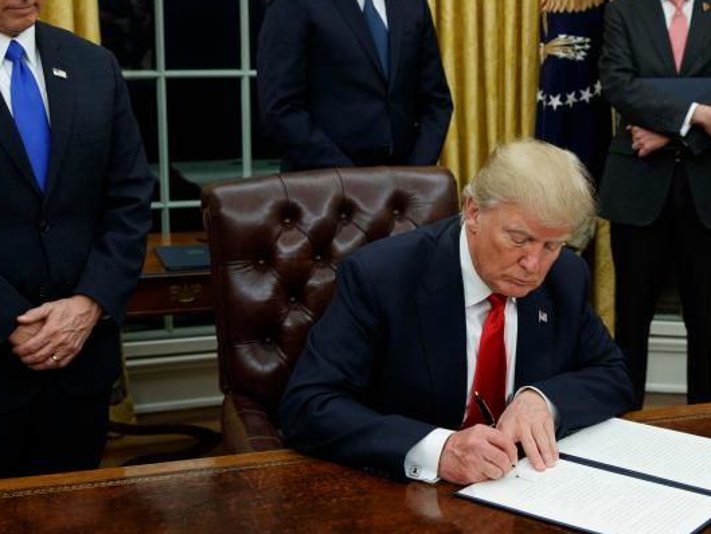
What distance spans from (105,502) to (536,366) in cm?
76

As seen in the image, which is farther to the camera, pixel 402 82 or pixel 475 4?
pixel 475 4

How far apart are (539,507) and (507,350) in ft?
1.56

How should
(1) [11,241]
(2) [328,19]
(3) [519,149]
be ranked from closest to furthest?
(3) [519,149] → (1) [11,241] → (2) [328,19]

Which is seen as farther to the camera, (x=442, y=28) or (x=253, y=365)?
(x=442, y=28)

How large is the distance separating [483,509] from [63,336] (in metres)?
0.97

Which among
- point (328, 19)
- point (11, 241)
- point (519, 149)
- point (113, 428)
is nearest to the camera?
point (519, 149)

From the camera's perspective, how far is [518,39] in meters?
4.32

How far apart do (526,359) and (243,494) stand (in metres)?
0.59

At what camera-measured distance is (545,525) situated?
151 cm

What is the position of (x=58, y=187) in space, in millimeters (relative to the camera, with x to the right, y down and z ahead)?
(-549, -148, 2260)

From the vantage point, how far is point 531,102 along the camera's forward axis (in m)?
4.34

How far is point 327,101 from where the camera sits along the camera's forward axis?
11.3ft

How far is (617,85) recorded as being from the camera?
3.66 m

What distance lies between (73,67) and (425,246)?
0.81 m

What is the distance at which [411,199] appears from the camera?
2.47 m

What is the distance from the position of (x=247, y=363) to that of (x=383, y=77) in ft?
4.37

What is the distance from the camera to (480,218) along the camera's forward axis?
6.19 ft

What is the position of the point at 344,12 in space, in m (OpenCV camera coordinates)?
(-0.03, -0.73, 3.40)

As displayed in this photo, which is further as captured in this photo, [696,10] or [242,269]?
[696,10]

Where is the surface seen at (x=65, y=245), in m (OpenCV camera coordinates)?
(-0.54, -0.04, 2.28)

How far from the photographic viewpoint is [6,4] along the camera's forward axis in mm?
2163

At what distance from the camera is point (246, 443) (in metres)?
2.16
